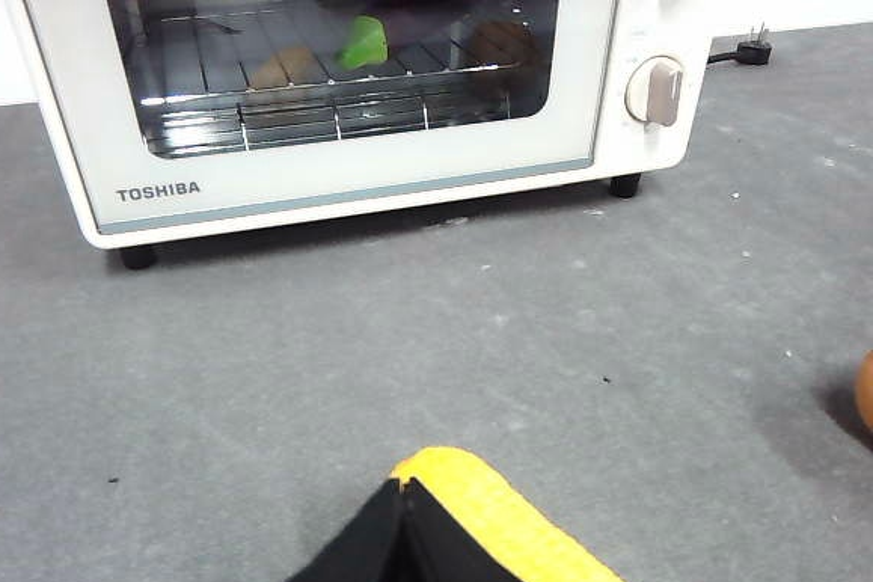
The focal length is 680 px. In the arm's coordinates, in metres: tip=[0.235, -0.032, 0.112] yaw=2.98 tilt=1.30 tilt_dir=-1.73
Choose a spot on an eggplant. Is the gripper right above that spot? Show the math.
Eggplant: pixel (362, 42)
Going straight down, the gripper lands: below the image
Offset right in the image ~ -0.020 m
Offset up in the image ~ 0.298 m
Image right, in the arm's axes = (cos(yaw), sin(yaw)) = (cos(2.98), sin(2.98)) = (-0.987, 0.161)
Image up, in the arm's axes = (-sin(yaw), cos(yaw)) = (-0.161, -0.987)
Move = offset right * image right + offset up * image up = -0.020 * (-0.987, 0.161) + 0.298 * (-0.161, -0.987) = (-0.028, -0.297) m
New position = tip + move = (0.235, -0.032) + (-0.028, -0.297) = (0.207, -0.329) m
Distance to move = sqrt((-0.028)**2 + (-0.297)**2) = 0.298 m
Lined up (within 0.02 m)? 0.298 >= 0.02, so no
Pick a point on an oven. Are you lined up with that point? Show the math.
Oven: pixel (359, 157)
Going straight down, the gripper lands: below the image
Offset right in the image ~ -0.025 m
Offset up in the image ~ 0.295 m
Image right, in the arm's axes = (cos(yaw), sin(yaw)) = (cos(2.98), sin(2.98)) = (-0.987, 0.161)
Image up, in the arm's axes = (-sin(yaw), cos(yaw)) = (-0.161, -0.987)
Move = offset right * image right + offset up * image up = -0.025 * (-0.987, 0.161) + 0.295 * (-0.161, -0.987) = (-0.023, -0.295) m
New position = tip + move = (0.235, -0.032) + (-0.023, -0.295) = (0.212, -0.327) m
Distance to move = sqrt((-0.023)**2 + (-0.295)**2) = 0.296 m
Lined up (within 0.02 m)? 0.296 >= 0.02, so no
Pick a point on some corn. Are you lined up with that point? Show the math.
Corn: pixel (526, 542)
Going straight down, the gripper lands: below the image
Offset right in the image ~ 0.032 m
Offset up in the image ~ 0.038 m
Image right, in the arm's axes = (cos(yaw), sin(yaw)) = (cos(2.98), sin(2.98)) = (-0.987, 0.161)
Image up, in the arm's axes = (-sin(yaw), cos(yaw)) = (-0.161, -0.987)
Move = offset right * image right + offset up * image up = 0.032 * (-0.987, 0.161) + 0.038 * (-0.161, -0.987) = (-0.038, -0.032) m
New position = tip + move = (0.235, -0.032) + (-0.038, -0.032) = (0.197, -0.064) m
Distance to move = sqrt((-0.038)**2 + (-0.032)**2) = 0.050 m
Lined up (within 0.02 m)? 0.050 >= 0.02, so no
